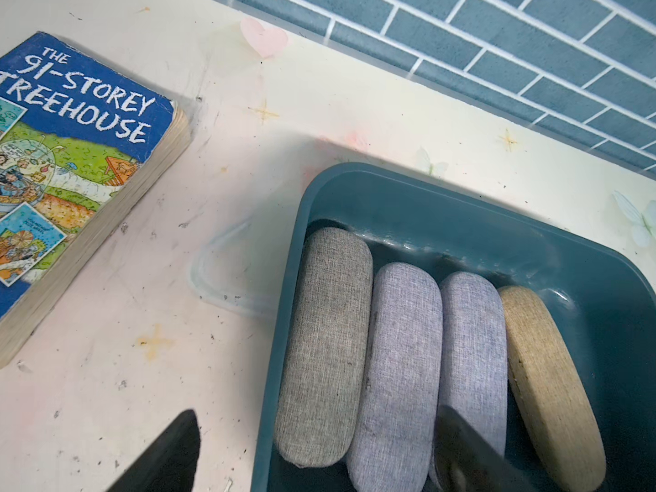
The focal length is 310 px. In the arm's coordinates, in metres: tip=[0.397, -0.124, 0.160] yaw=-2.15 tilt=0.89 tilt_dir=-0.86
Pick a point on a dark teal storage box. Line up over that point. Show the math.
Dark teal storage box: pixel (434, 196)
Going straight down, the gripper lands at: (270, 391)
Offset right in the picture ≈ 0.125 m
Offset up in the picture ≈ 0.130 m
Picture right, in the arm's axes = (cos(yaw), sin(yaw)) = (cos(-2.15), sin(-2.15)) = (-0.547, -0.837)
Picture up, in the arm's axes = (-sin(yaw), cos(yaw)) = (0.837, -0.547)
Move = offset right * picture right + offset up * picture up = 0.125 * (-0.547, -0.837) + 0.130 * (0.837, -0.547) = (0.040, -0.176) m
Goal = tip + move = (0.397, -0.124) + (0.040, -0.176) = (0.437, -0.300) m
Distance to move = sqrt(0.040^2 + (-0.176)^2) = 0.180 m
Already lined up (within 0.02 m)? 0.180 >= 0.02, so no
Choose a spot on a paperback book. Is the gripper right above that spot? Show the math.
Paperback book: pixel (21, 191)
Going straight down, the gripper lands at: (270, 391)
Offset right in the picture ≈ -0.158 m
Offset up in the picture ≈ 0.110 m
Picture right, in the arm's axes = (cos(yaw), sin(yaw)) = (cos(-2.15), sin(-2.15)) = (-0.547, -0.837)
Picture up, in the arm's axes = (-sin(yaw), cos(yaw)) = (0.837, -0.547)
Move = offset right * picture right + offset up * picture up = -0.158 * (-0.547, -0.837) + 0.110 * (0.837, -0.547) = (0.178, 0.072) m
Goal = tip + move = (0.397, -0.124) + (0.178, 0.072) = (0.575, -0.052) m
Distance to move = sqrt(0.178^2 + 0.072^2) = 0.192 m
Lined up (within 0.02 m)? 0.192 >= 0.02, so no
